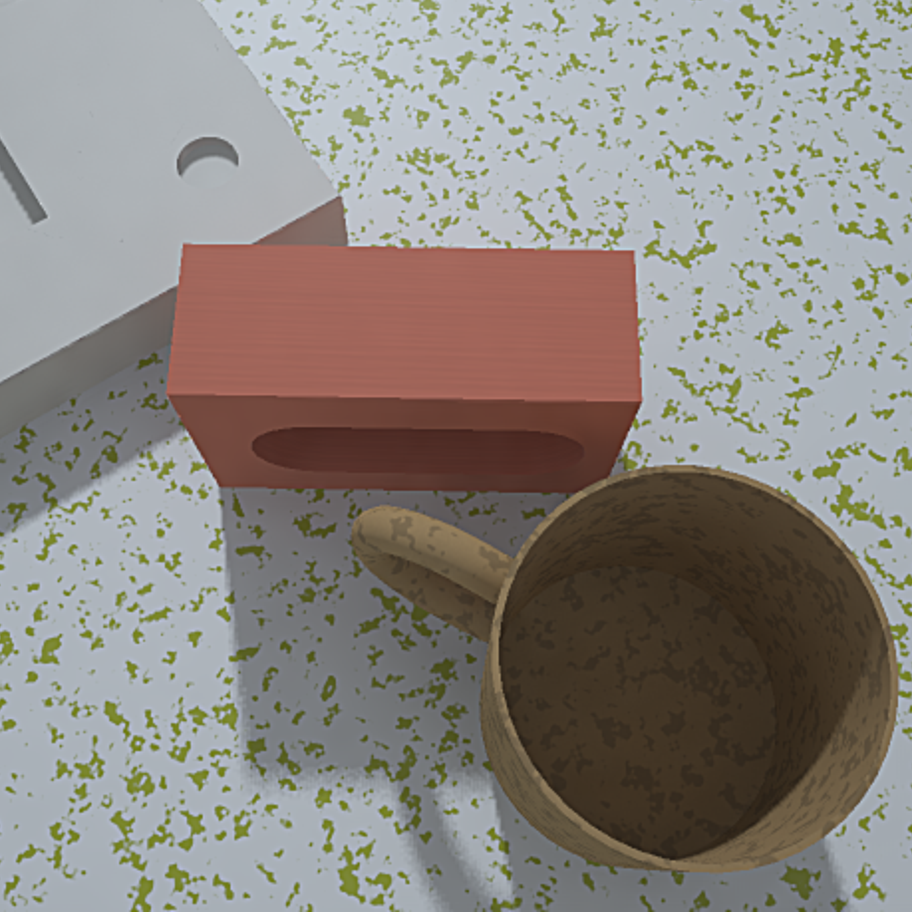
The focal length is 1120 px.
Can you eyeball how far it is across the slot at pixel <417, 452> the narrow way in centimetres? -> 3 cm
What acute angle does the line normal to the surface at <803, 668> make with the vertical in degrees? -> 89°
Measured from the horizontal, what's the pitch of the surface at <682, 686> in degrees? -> 0°
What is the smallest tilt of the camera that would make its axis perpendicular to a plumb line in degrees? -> 70°
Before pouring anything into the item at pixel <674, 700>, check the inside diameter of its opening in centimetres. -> 7 cm
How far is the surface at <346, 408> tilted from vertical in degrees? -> 1°
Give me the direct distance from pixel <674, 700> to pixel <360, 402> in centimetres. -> 11 cm
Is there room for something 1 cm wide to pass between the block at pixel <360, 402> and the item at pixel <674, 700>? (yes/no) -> Yes
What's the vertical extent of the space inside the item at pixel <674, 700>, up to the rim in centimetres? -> 7 cm
